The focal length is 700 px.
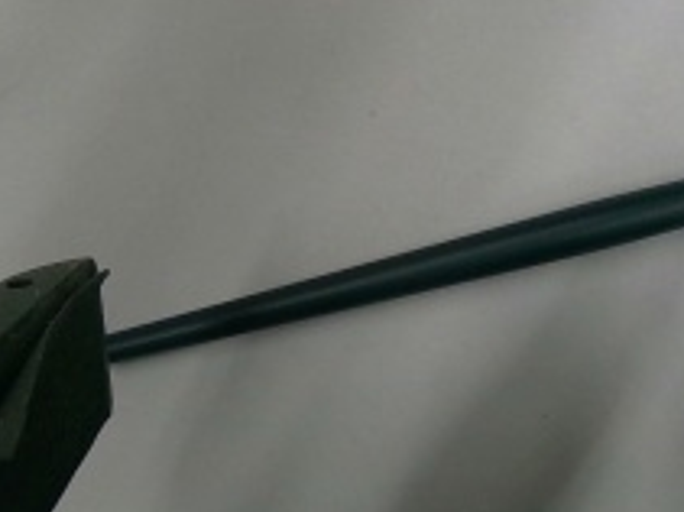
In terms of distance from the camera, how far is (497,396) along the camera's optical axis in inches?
4.73

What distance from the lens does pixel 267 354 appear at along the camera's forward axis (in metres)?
0.12

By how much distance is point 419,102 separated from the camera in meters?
0.12

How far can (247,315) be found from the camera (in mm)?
120

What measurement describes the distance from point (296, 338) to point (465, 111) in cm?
4.8

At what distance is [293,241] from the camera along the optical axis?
0.12 m

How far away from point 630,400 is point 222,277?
7.3 centimetres

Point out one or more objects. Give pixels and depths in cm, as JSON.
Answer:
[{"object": "brush", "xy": [419, 264], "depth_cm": 11.7}]

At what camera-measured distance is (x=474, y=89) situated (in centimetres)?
11.7

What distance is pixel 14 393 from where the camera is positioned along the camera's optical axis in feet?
0.23

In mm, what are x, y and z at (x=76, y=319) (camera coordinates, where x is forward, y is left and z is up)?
(84, 32, -8)

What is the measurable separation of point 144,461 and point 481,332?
64 millimetres

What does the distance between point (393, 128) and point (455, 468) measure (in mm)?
59

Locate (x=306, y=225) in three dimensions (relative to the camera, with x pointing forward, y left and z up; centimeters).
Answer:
(12.1, 0.6, 0.5)

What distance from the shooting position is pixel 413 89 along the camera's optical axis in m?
0.12
